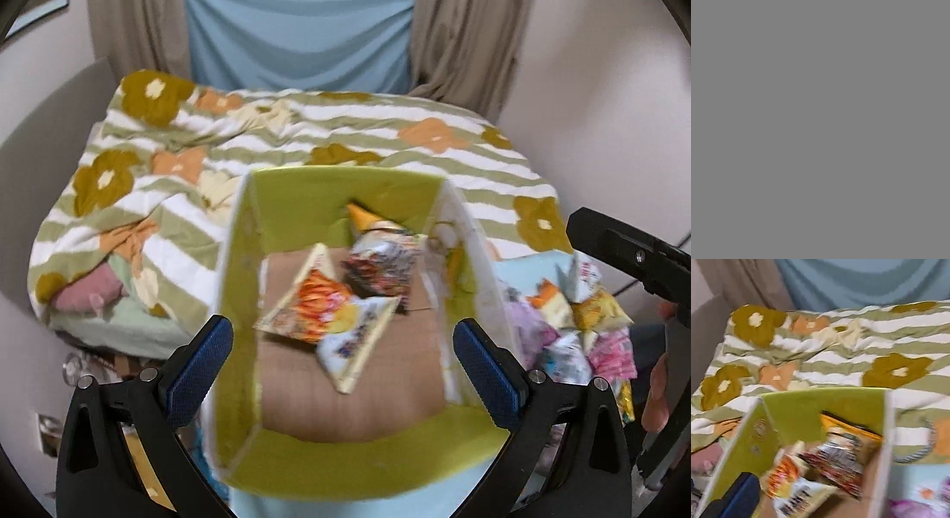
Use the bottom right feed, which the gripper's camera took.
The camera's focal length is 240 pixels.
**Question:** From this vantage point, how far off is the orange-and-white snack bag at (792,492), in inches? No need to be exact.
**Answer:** Looks like 13 inches.

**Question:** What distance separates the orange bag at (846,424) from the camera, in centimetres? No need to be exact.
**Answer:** The depth is 38 centimetres.

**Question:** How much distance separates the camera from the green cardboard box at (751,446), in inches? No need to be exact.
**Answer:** The camera is 16 inches from the green cardboard box at (751,446).

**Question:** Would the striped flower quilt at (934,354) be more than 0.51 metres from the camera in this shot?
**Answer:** Yes.

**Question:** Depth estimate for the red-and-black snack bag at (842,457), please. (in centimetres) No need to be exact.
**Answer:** Roughly 34 centimetres.

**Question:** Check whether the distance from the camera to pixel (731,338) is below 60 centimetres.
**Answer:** No.

